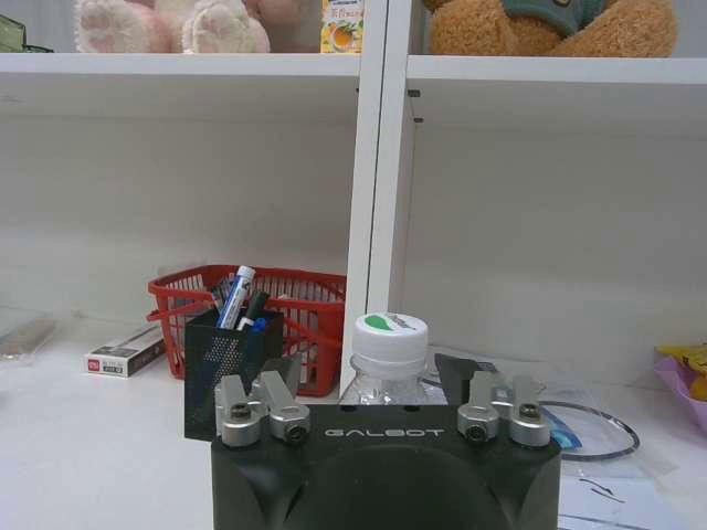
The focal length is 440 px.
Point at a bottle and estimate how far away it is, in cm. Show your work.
Location: (389, 358)
Edges: (351, 358), (425, 358)
Size in the image = 425 - 351 = 74 px
Actual size ≈ 3.1 cm
Distance = focal length * actual size / size in the image = 440 * 3.1 / 74 = 18.4 cm
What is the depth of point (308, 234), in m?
0.634
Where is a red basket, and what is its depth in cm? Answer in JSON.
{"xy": [313, 336], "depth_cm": 45.7}
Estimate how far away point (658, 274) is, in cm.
55.6
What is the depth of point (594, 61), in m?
0.324
